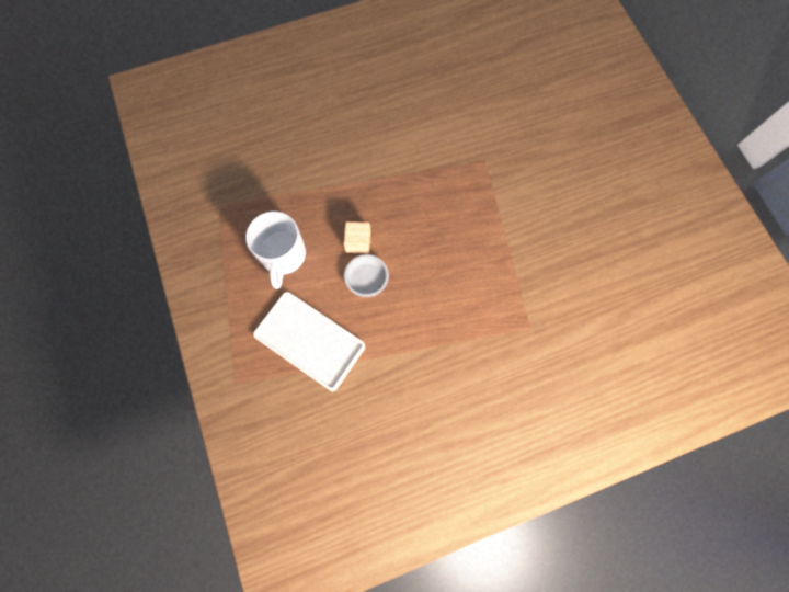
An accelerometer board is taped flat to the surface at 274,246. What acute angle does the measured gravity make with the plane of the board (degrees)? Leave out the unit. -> 90
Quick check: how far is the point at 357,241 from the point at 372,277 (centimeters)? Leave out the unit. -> 7.7
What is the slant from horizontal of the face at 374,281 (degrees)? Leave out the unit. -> 1
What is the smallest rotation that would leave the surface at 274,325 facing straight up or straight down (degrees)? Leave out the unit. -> 1
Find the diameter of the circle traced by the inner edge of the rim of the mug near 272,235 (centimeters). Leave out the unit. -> 9.1
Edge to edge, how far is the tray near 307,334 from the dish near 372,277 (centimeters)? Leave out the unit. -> 6.9
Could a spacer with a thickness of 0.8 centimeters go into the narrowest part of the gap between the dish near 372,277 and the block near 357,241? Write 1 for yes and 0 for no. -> 1
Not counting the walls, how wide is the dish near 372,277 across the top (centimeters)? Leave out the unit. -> 7.7
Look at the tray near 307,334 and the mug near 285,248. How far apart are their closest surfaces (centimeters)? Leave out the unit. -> 1.8
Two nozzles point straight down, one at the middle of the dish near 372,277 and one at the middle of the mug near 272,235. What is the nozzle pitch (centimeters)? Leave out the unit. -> 17.8
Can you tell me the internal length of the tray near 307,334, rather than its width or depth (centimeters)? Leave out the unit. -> 18.2
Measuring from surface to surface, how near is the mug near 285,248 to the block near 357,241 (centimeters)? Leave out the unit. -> 8.1
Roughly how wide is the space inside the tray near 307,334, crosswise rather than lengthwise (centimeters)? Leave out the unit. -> 10.0
